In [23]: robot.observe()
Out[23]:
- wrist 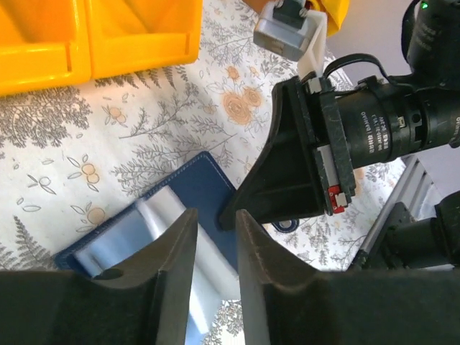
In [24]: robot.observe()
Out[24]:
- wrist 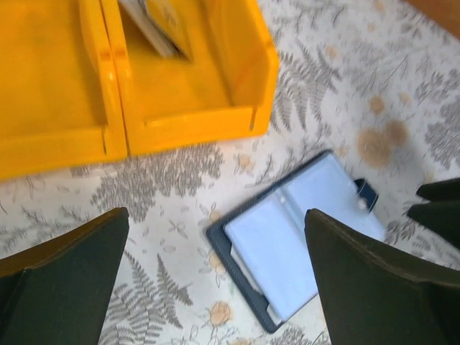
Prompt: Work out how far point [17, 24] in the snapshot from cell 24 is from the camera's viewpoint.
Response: It's roughly 0.264 m from the lens.

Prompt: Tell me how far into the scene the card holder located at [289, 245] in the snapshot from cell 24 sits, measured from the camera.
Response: It's 0.276 m away.

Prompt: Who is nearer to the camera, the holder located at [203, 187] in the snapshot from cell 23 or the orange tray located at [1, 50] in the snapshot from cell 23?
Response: The orange tray is nearer the lens.

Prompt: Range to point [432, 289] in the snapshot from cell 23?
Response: 0.033 m from the camera.

